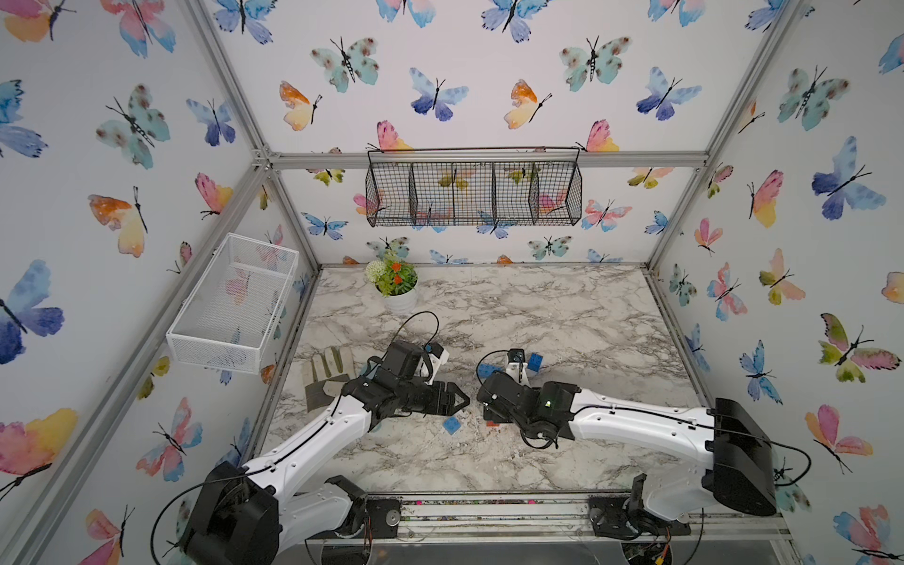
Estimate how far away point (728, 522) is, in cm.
75.3
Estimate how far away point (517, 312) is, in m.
1.110
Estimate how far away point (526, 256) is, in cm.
124.9
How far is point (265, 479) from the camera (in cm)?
42.9
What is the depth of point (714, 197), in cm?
96.7
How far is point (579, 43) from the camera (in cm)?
77.0
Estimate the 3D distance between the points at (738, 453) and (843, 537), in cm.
47.4
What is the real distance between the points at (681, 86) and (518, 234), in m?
0.558
